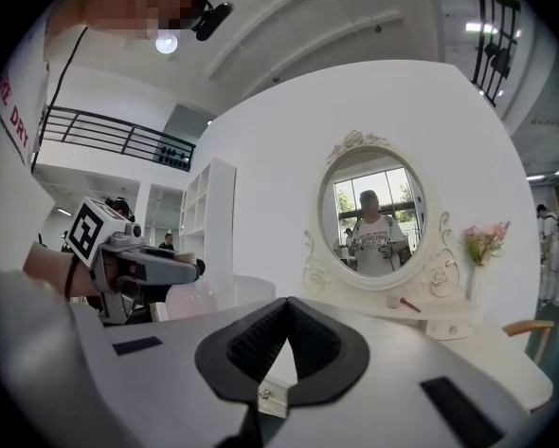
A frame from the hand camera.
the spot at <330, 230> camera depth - 66.4 centimetres
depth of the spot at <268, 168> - 102.4 centimetres
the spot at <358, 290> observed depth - 51.1 centimetres
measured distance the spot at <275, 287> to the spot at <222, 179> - 103.0 centimetres
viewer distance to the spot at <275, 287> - 85.5 centimetres
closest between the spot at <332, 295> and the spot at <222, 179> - The spot at <332, 295>
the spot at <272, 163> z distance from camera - 100.3 centimetres
